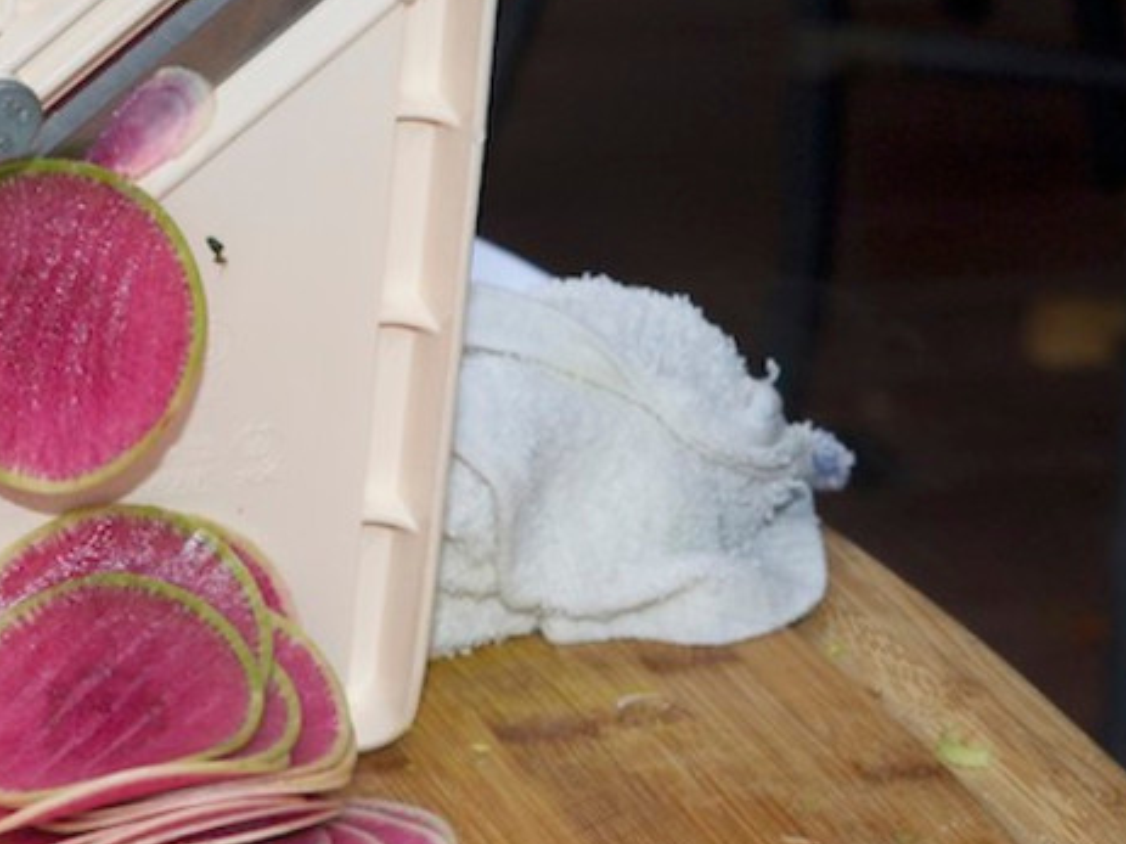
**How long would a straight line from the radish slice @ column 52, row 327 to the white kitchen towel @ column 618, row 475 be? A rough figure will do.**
My estimate is 0.19 meters.

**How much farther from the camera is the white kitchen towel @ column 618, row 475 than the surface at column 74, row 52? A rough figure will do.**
By about 0.15 meters.

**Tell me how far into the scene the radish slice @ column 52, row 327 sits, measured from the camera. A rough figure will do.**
It's about 1.02 meters away.

